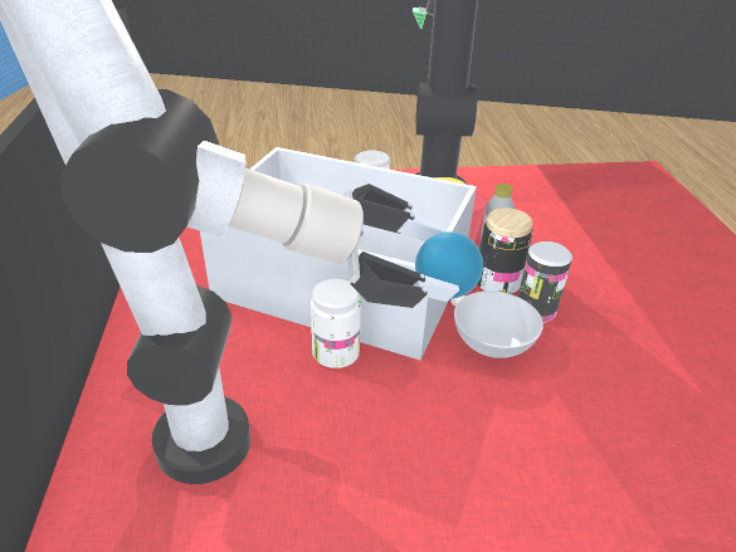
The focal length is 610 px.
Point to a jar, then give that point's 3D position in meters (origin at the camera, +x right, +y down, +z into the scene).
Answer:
[505, 249], at (0.223, -0.043, 1.004)

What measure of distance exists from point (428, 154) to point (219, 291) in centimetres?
51.6

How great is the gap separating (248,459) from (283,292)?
28.2cm

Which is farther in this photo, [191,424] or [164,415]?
[164,415]

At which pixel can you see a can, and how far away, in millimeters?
[545, 277], 953 millimeters

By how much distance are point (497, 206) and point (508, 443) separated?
452mm

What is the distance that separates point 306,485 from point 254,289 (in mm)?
353

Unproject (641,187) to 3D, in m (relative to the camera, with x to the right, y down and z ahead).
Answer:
(0.609, -0.197, 1.392)

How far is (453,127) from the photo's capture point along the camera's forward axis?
3.899 feet

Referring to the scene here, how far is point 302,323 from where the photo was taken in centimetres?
98.8

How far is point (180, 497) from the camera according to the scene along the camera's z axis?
73.0 centimetres

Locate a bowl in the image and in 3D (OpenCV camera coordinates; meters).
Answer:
(497, 323), at (0.209, 0.078, 0.995)

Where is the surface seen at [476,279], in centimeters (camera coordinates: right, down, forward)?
(10.4, 0.4, 59.2)

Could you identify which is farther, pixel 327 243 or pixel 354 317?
pixel 354 317

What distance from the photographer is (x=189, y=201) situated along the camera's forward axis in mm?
437

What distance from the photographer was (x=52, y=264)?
0.782m

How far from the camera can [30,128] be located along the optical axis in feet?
2.410

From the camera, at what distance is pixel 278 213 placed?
50.1 centimetres

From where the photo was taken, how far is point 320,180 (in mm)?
1126

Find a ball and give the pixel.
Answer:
(451,260)
